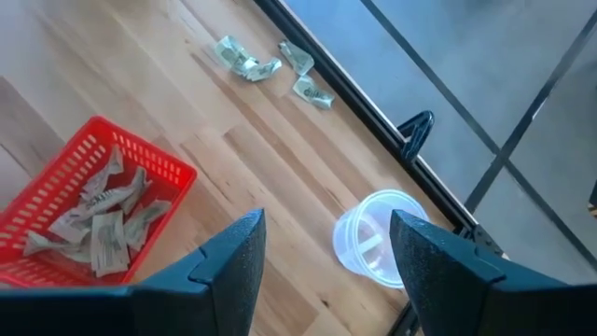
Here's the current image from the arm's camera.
Estimate the sideways and vertical offset of the red basket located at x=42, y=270 from the gripper's line of sight. (Unit: mm)
250 mm to the left / 127 mm down
Gripper needs to go left or right to reach the black frame rail?
Right
What's the along-axis gap between the gripper tips and the red basket in mm?
Approx. 128 mm
